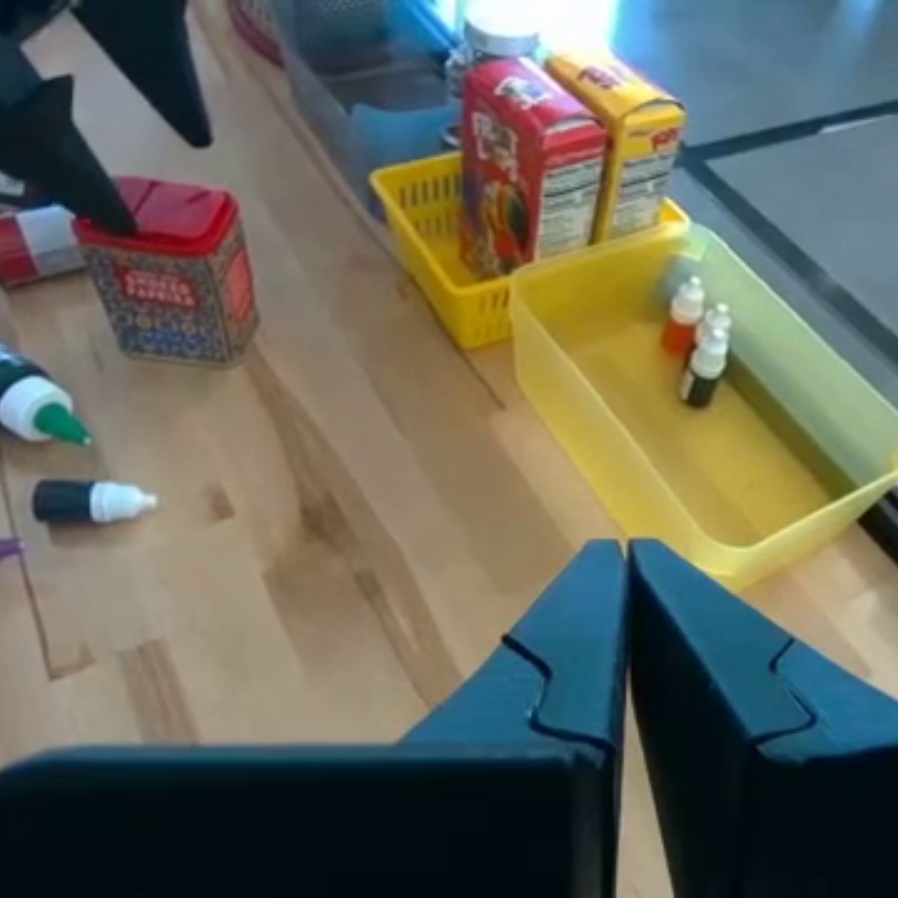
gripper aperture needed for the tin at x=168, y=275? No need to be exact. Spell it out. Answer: Seven centimetres
